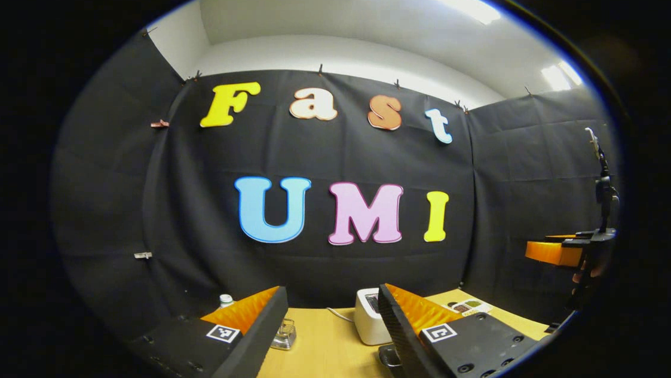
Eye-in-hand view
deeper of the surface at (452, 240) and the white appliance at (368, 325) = the surface at (452, 240)
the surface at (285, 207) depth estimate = 81.4 cm
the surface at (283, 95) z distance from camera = 88.0 cm
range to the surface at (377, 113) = 96.6 cm
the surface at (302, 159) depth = 85.9 cm
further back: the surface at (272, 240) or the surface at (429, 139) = the surface at (429, 139)
